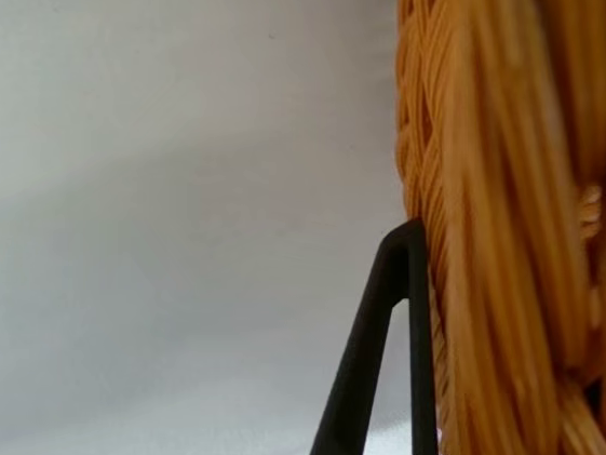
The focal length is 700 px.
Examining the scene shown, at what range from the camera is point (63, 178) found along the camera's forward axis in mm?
148

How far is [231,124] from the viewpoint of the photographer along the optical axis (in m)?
0.15

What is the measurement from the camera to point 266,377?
18.9cm

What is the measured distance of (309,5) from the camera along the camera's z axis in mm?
138

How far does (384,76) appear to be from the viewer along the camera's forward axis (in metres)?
0.15

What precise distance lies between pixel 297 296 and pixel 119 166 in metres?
0.05

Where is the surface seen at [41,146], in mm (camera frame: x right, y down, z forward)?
(-49, -15, 144)

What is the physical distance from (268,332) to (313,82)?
6.7cm

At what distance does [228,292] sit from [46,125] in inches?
2.14

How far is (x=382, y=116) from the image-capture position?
154mm

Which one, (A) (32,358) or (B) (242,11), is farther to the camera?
(A) (32,358)

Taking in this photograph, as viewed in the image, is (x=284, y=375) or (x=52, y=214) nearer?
(x=52, y=214)

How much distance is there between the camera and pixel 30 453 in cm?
18.6

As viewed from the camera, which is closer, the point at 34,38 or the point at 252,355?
the point at 34,38

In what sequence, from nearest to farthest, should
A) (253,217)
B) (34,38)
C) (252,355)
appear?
(34,38) → (253,217) → (252,355)

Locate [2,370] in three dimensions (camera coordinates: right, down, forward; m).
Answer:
(-0.068, 0.033, 0.170)

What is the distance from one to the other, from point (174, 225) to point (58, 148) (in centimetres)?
2.8

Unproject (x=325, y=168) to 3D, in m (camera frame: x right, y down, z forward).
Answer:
(0.006, -0.013, 0.158)

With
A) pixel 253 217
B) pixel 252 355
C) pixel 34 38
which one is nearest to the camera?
pixel 34 38

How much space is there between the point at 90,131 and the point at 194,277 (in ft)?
0.14

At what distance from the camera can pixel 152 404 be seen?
0.610 feet

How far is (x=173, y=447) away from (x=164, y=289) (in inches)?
2.16

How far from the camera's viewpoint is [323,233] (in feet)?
0.55
